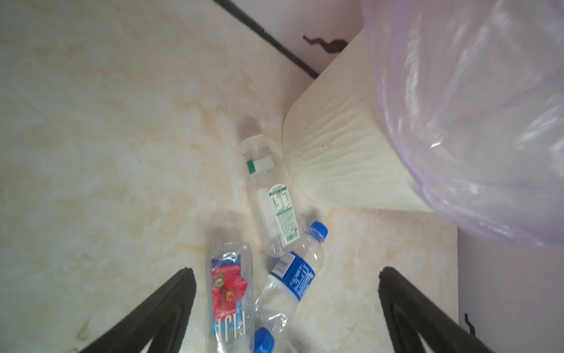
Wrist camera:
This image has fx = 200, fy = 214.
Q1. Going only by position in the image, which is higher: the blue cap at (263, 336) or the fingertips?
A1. the fingertips

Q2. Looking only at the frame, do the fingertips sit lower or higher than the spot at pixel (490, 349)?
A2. higher

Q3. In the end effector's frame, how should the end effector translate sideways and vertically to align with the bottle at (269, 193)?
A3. left 1.9 cm, then down 6.1 cm

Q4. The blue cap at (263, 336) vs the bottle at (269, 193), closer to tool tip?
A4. bottle

